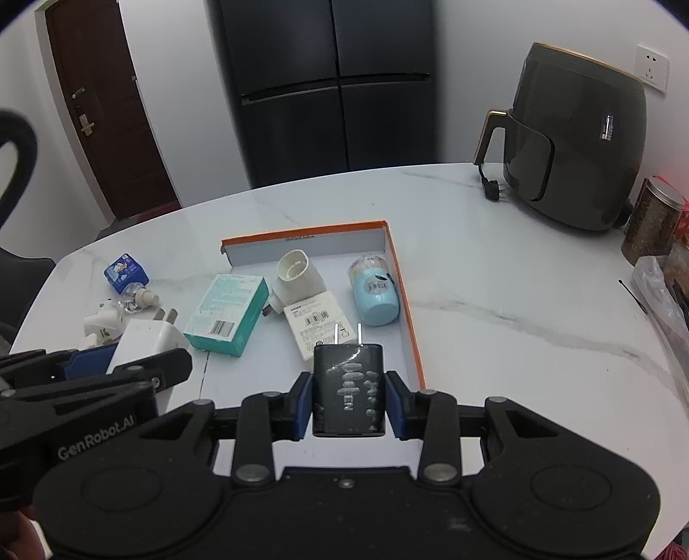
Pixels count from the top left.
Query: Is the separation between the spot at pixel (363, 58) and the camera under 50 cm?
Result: no
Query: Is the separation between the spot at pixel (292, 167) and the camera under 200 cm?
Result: yes
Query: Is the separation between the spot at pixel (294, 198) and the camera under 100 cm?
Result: yes
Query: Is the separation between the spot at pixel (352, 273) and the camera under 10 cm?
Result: no
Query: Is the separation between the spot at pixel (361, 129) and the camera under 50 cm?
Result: no
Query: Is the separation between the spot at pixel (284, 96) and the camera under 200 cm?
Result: yes
